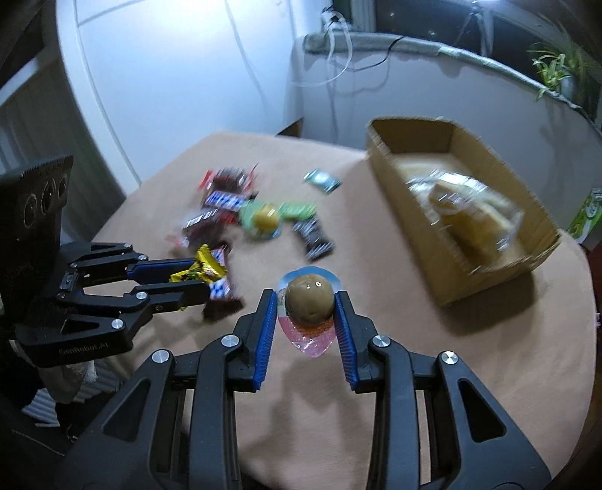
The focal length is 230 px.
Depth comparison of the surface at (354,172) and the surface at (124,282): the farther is the surface at (354,172).
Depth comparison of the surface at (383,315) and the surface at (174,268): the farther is the surface at (383,315).
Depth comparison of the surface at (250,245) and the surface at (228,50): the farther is the surface at (228,50).
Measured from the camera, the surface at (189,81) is 38.0 centimetres away.
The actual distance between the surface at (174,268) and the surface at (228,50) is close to 55.6 centimetres.
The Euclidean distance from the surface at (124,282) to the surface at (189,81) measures 43.0 centimetres.
